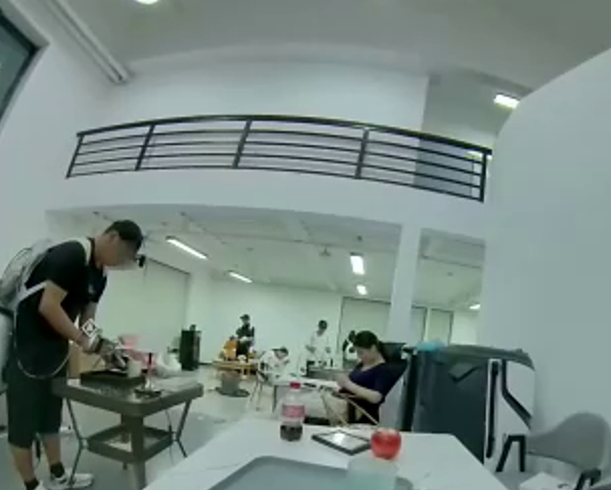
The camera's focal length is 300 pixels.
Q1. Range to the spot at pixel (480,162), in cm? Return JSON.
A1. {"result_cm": 341.5}

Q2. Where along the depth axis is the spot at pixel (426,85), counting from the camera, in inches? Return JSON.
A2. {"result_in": 160.6}

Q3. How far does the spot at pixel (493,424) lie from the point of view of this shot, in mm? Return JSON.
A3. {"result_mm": 1148}

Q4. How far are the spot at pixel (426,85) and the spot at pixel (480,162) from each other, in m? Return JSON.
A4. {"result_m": 1.461}

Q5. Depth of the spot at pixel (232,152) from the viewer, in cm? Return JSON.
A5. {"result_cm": 418.8}

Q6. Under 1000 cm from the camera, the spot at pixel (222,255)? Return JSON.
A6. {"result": true}

